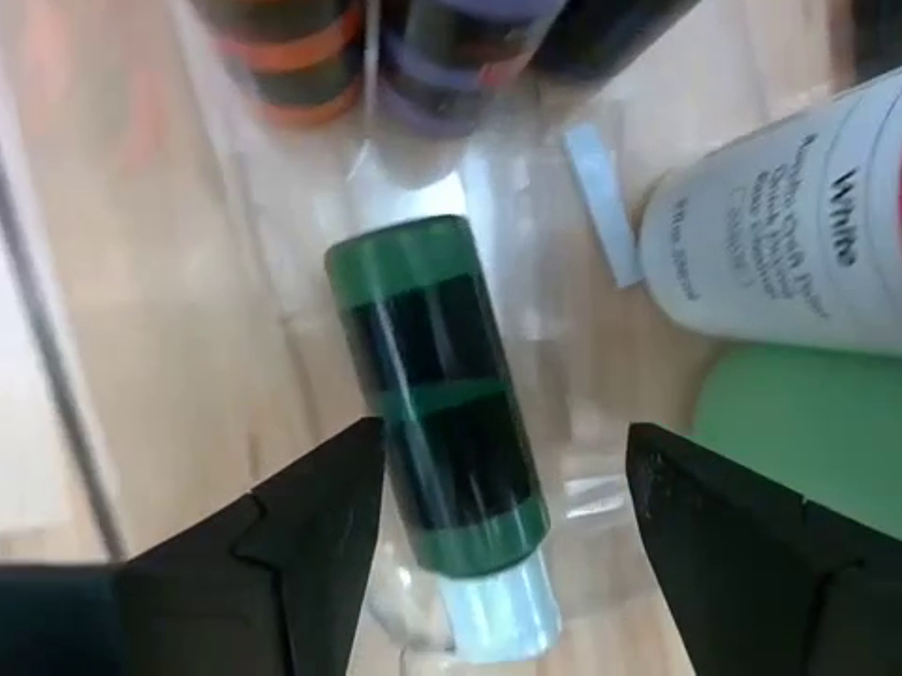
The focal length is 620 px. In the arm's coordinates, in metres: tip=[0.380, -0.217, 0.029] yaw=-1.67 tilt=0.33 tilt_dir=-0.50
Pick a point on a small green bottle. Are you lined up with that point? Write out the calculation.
Small green bottle: pixel (442, 432)
Spot straight below the gripper: (501, 435)
Gap right in the picture ≈ -0.011 m
Gap up in the picture ≈ 0.001 m
Picture right, in the arm's axes = (cos(yaw), sin(yaw)) = (cos(-1.67), sin(-1.67)) = (-0.099, -0.995)
Picture up, in the arm's axes = (-sin(yaw), cos(yaw)) = (0.995, -0.099)
Move = gap right × picture right + gap up × picture up = -0.011 × (-0.099, -0.995) + 0.001 × (0.995, -0.099) = (0.002, 0.011) m
New position = tip + move = (0.380, -0.217) + (0.002, 0.011) = (0.382, -0.206) m
Length of the move = √(0.002² + 0.011²) = 0.011 m
Lined up (within 0.02 m)? 0.011 < 0.02, so yes
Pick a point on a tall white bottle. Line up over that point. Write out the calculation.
Tall white bottle: pixel (865, 207)
Spot straight below the gripper: (501, 435)
Gap right in the picture ≈ 0.045 m
Gap up in the picture ≈ 0.039 m
Picture right, in the arm's axes = (cos(yaw), sin(yaw)) = (cos(-1.67), sin(-1.67)) = (-0.099, -0.995)
Picture up, in the arm's axes = (-sin(yaw), cos(yaw)) = (0.995, -0.099)
Move = gap right × picture right + gap up × picture up = 0.045 × (-0.099, -0.995) + 0.039 × (0.995, -0.099) = (0.034, -0.049) m
New position = tip + move = (0.380, -0.217) + (0.034, -0.049) = (0.414, -0.266) m
Length of the move = √(0.034² + (-0.049)²) = 0.060 m
Lined up to begin with (within 0.02 m)? 0.060 ≥ 0.02, so no
